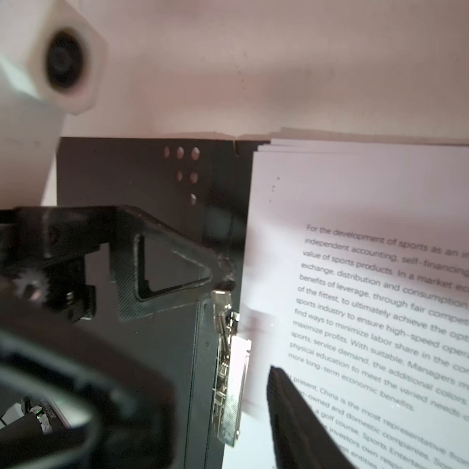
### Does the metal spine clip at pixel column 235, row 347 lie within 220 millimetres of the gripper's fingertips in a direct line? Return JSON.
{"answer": true}

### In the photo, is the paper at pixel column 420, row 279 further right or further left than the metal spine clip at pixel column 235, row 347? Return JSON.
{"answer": "right"}

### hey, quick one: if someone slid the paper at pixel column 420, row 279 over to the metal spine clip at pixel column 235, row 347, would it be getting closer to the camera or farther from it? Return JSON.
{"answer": "farther"}

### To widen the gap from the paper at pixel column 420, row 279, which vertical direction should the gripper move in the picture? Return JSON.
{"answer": "down"}

